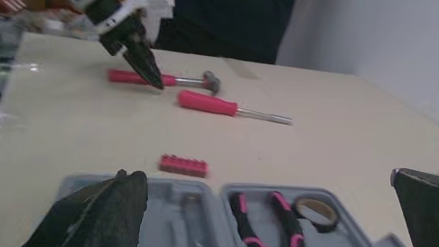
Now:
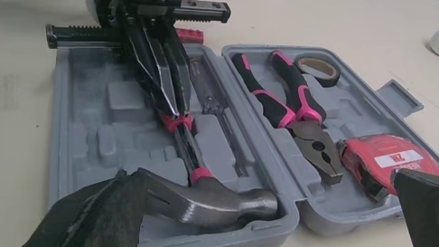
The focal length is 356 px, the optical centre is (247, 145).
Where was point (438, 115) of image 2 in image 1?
out of view
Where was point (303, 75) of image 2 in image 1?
[300, 220]
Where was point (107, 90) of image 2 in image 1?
hidden
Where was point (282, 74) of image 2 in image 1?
[279, 216]
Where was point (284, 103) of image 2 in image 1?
out of view
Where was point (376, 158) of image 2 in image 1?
out of view
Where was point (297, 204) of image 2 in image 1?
out of view
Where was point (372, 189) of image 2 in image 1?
out of view
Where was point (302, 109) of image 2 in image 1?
out of view
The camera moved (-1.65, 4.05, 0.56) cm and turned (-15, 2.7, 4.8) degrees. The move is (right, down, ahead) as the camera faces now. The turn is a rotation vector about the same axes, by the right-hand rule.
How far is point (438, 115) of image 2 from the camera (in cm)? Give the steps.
In image 1: out of view, so can't triangulate
Depth ≈ 34.5 cm
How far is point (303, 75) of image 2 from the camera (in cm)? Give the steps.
In image 1: (300, 220)
Lens distortion: small
Without the rotation = (300, 220) rotated by (15, -2.7, -4.8) degrees = (284, 122)
Shift in y = 122 - 75 = 47 px
Pixels from centre = 122 - 145 = -23 px
Depth = (focal length * move down - pixels from centre * move ahead) / shift = (356 * 4.05 - (-23) * 0.56) / 47 = (1441.8 - (-12.88)) / 47 = 1454.68 / 47 = 31.0 cm
